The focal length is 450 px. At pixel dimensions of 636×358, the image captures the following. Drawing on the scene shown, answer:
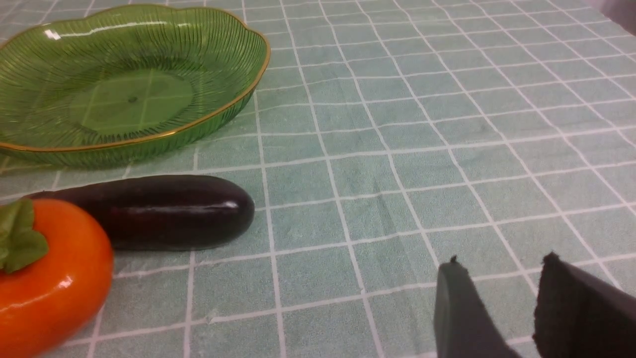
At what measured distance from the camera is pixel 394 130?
37.6 centimetres

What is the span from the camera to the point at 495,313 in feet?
0.81

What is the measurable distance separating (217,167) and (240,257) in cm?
9.1

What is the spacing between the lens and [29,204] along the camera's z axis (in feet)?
0.68

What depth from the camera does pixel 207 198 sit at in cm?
26.4

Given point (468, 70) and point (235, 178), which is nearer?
point (235, 178)

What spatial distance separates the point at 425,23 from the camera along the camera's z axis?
0.54 m

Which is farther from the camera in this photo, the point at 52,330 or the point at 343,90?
the point at 343,90

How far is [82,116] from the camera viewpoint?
0.39 metres

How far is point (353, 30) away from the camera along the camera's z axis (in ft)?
1.72

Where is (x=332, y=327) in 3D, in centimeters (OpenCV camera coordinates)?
(0.3, 7.5, 24.1)

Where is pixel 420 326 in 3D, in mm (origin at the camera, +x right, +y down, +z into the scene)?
(50, 74, 241)

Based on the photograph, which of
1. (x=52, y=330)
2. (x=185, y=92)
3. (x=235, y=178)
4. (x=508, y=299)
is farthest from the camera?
(x=185, y=92)

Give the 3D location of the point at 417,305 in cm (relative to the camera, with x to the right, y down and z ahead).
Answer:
(5.0, 6.6, 25.1)

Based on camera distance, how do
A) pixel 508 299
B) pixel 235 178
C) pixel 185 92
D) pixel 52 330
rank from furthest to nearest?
pixel 185 92, pixel 235 178, pixel 508 299, pixel 52 330

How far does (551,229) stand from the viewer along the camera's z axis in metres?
0.29

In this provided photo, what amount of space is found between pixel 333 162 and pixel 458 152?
10.0cm

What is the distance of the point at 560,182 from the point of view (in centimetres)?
32.9

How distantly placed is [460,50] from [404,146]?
0.19 meters

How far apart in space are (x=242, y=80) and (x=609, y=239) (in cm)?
31.7

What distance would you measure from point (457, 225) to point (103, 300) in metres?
0.21

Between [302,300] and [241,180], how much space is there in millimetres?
112

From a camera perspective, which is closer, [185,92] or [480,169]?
[480,169]
